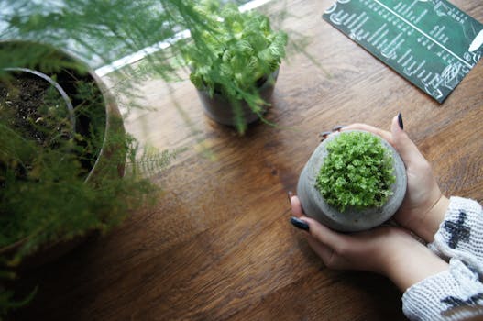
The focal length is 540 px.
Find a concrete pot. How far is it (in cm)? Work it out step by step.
Location: (349, 214)
Endpoints: (297, 192), (402, 199)
Apparent size = sqrt((402 - 297)^2 + (199 - 192)^2) = 105 px
Real size: about 10.5 cm
Distance = focal length * real size / apparent size = 540 * 10.5 / 105 = 54.0 cm
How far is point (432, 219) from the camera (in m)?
0.590
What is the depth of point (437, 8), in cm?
70.3
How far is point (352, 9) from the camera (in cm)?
70.3
